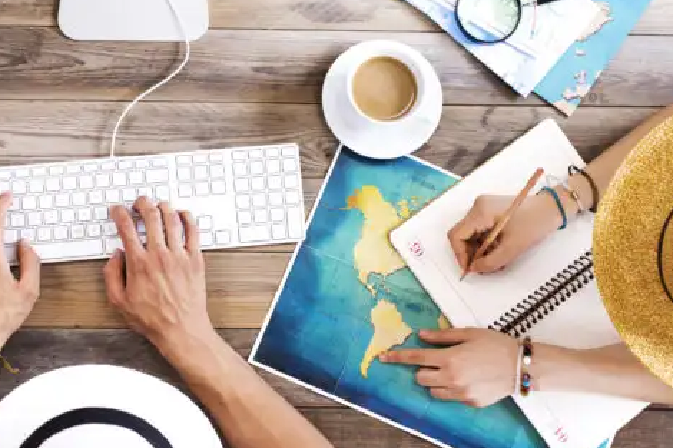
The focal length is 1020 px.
How far do you reckon pixel [438, 398] is from the spiral notebook at [526, 289]? Use cm. Roughly is fine. Number only.
16
What depth does the camera see the keyboard at? Use cm. Roughly is fine. Number only.
115
How far apart are the keyboard at [171, 178] and pixel [467, 76] in real space, point to point? Use cm. Roughly is fine. Number only.
37
